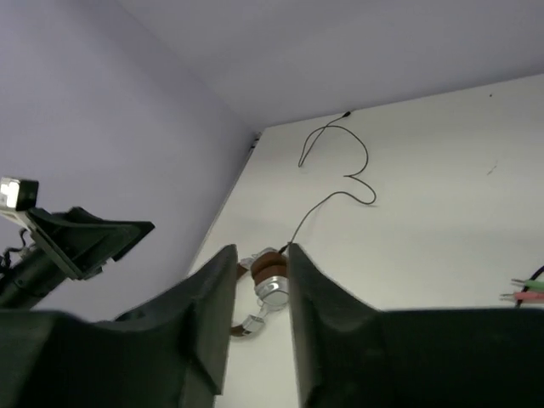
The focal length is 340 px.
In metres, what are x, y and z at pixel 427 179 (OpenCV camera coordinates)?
(0.260, -0.045, 0.564)

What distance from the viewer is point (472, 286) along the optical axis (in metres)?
0.434

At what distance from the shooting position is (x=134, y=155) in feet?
2.773

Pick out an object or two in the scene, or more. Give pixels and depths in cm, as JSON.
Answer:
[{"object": "headphones", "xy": [270, 285], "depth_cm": 57.8}]

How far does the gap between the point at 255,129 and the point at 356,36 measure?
1.678 ft

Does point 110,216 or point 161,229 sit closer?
point 110,216

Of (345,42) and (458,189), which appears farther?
(345,42)

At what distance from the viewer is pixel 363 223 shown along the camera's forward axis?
60.4 centimetres

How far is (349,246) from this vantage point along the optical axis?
59.6 cm

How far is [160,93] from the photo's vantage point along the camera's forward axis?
87.9 cm

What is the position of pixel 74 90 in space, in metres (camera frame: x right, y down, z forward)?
(-0.450, -0.262, 0.750)

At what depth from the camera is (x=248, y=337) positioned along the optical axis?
0.635 meters

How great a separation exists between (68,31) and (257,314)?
736 millimetres

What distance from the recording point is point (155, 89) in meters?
0.870

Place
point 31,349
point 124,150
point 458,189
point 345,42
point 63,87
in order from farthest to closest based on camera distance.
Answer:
point 124,150
point 63,87
point 345,42
point 458,189
point 31,349

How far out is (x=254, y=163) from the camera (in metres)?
0.970

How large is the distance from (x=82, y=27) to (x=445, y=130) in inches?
31.68

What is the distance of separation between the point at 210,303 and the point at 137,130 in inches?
33.78
